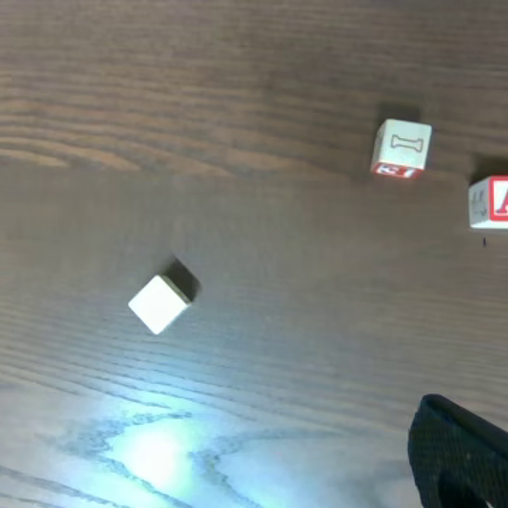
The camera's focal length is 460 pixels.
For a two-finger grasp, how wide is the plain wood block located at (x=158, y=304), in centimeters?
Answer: 3 centimeters
